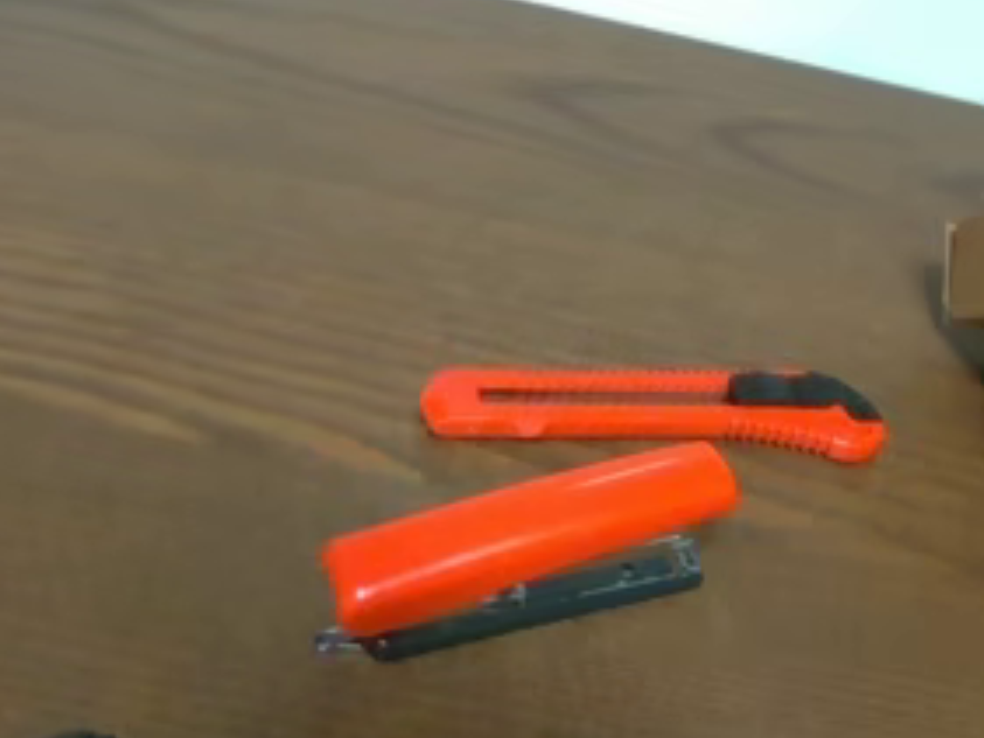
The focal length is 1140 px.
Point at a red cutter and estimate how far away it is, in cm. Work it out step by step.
Location: (789, 410)
Edge pixels: (425, 391), (880, 419)
Span in pixels = sqrt((880 - 425)^2 + (419 - 391)^2) = 456 px
Physical span: about 14.4 cm
Distance from the camera = focal length * physical span / span in pixels = 1140 * 14.4 / 456 = 36.0 cm
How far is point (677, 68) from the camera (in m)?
0.564
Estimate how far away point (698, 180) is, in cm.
48.3
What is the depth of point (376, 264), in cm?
39.0
